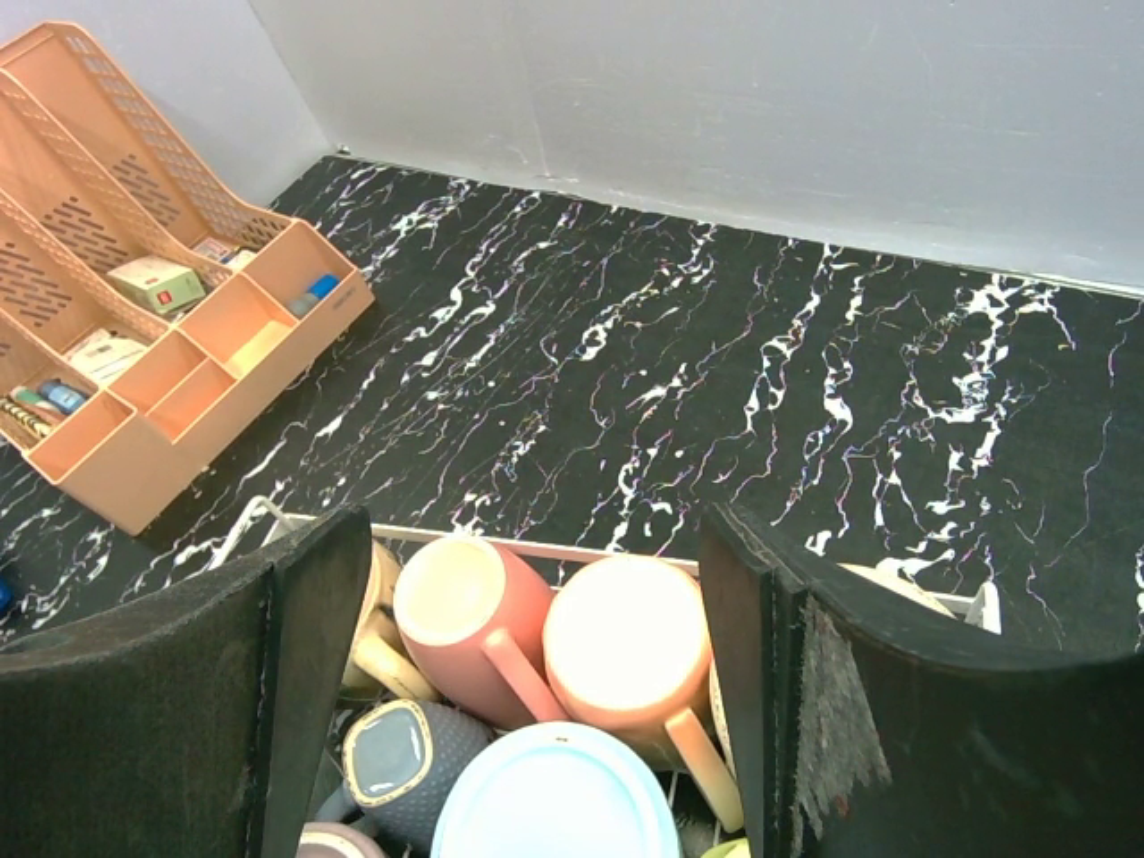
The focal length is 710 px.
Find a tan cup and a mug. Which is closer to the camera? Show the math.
Tan cup: at (379, 660), depth ≈ 36.9 cm
Mug: at (471, 603), depth ≈ 33.1 cm
Comparison: 33.1 < 36.9
Closer: mug
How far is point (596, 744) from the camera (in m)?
0.297
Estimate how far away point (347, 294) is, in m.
0.713
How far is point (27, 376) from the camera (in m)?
0.770
